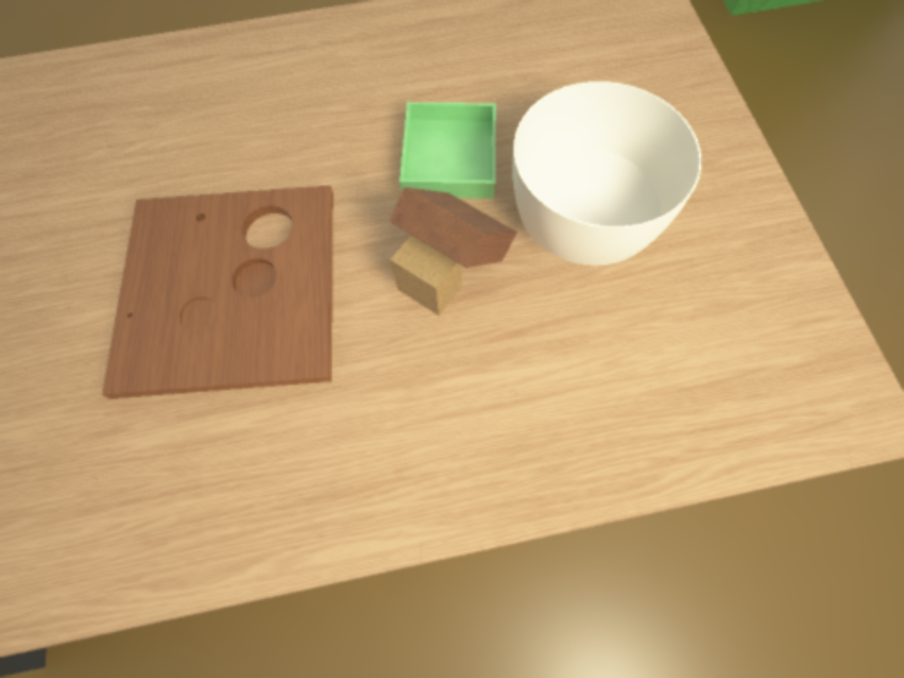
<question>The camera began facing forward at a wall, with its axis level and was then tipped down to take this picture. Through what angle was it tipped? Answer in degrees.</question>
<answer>67</answer>
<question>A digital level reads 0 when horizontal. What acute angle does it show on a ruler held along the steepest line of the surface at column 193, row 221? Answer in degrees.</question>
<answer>4</answer>
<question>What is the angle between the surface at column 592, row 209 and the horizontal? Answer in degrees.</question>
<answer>0</answer>
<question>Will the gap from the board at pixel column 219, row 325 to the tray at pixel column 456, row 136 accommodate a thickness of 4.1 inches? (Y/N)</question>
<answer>N</answer>
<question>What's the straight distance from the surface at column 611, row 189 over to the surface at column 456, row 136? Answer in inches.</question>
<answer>6.6</answer>
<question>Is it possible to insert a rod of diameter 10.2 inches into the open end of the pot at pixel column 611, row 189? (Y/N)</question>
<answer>N</answer>
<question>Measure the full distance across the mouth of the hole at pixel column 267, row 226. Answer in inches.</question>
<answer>1.9</answer>
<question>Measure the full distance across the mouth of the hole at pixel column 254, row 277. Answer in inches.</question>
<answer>1.6</answer>
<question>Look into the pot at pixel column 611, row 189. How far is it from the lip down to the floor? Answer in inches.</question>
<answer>2.9</answer>
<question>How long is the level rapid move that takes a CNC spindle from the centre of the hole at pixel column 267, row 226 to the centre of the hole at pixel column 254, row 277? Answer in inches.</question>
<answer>2.2</answer>
